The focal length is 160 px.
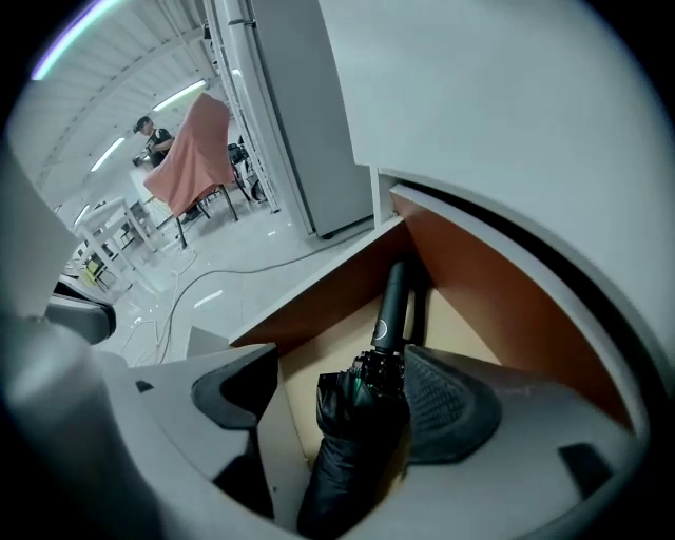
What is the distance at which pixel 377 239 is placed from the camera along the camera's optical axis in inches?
6.50

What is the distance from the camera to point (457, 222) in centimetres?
9.1

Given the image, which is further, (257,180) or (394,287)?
(257,180)

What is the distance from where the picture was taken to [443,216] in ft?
0.325

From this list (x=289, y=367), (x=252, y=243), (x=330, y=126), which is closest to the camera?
(x=289, y=367)

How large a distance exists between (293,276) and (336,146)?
0.412 meters

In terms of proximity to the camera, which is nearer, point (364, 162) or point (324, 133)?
point (364, 162)

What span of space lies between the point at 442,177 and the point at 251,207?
1.465 meters

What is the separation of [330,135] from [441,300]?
0.480 meters

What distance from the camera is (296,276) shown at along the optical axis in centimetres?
47.1

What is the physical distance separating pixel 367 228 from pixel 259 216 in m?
0.751

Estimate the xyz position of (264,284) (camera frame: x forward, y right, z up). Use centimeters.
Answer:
(47.6, -23.4, -5.0)

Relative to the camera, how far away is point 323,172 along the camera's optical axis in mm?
426

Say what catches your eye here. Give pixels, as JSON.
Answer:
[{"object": "black folded umbrella", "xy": [353, 442]}]

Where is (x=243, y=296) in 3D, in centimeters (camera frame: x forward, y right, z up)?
(45.2, -29.8, -8.9)

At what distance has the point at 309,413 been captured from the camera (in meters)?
0.177

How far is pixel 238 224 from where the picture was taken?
0.964 m

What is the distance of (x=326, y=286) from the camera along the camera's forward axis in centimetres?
18.2
